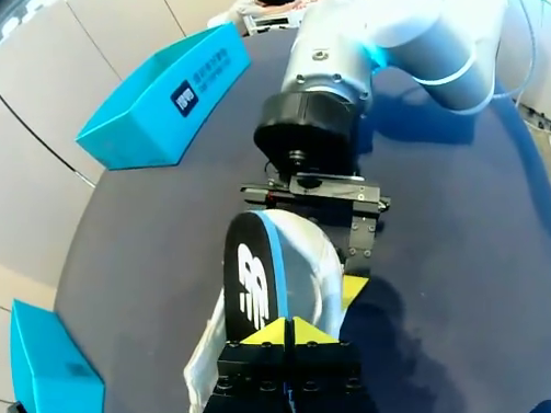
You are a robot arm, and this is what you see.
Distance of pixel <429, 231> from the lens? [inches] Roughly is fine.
Around 8 inches
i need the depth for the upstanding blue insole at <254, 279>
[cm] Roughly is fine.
Around 12 centimeters
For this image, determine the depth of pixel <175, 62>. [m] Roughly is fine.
Around 0.33 meters
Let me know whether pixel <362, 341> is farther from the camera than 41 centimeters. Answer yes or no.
No
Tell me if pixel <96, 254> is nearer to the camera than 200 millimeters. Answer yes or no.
No
